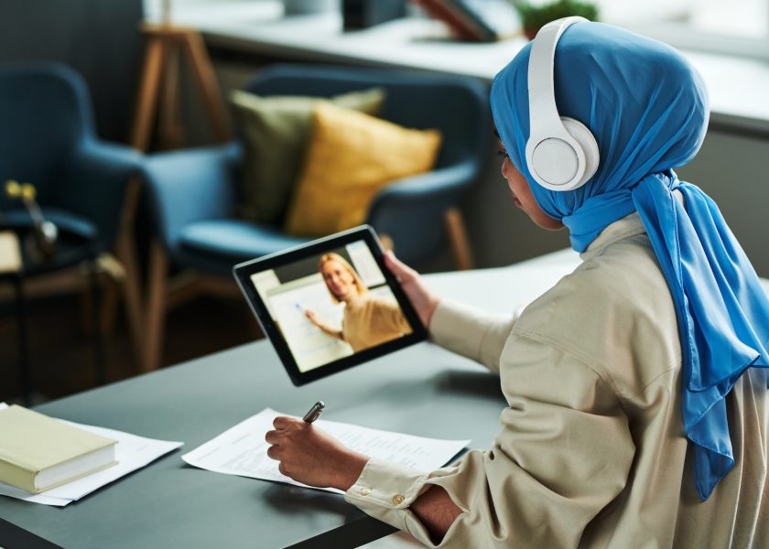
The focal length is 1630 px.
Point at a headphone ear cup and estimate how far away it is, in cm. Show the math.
Location: (586, 146)
Opposite edges: (573, 118), (592, 176)
Size in the image = √((592 - 573)² + (176 - 118)²) = 61 px
True size ≈ 7.1 cm
Depth = focal length · true size / size in the image = 1630 · 7.1 / 61 = 189.7 cm
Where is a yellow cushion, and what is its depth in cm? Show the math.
Location: (353, 166)
Opposite edges: (286, 220), (436, 130)
Size in the image = √((436 - 286)² + (220 - 130)²) = 175 px
True size ≈ 41.4 cm
Depth = focal length · true size / size in the image = 1630 · 41.4 / 175 = 385.6 cm
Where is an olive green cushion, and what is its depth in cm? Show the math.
Location: (281, 145)
Opposite edges: (239, 212), (373, 88)
Size in the image = √((373 - 239)² + (212 - 88)²) = 183 px
True size ≈ 45.3 cm
Depth = focal length · true size / size in the image = 1630 · 45.3 / 183 = 403.5 cm
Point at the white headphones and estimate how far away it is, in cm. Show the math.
Location: (550, 129)
Opposite edges: (543, 26), (565, 189)
Size in the image = √((565 - 543)² + (189 - 26)²) = 164 px
True size ≈ 19.1 cm
Depth = focal length · true size / size in the image = 1630 · 19.1 / 164 = 189.8 cm
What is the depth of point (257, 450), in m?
2.130
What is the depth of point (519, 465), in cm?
187.6
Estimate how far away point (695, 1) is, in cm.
445.9
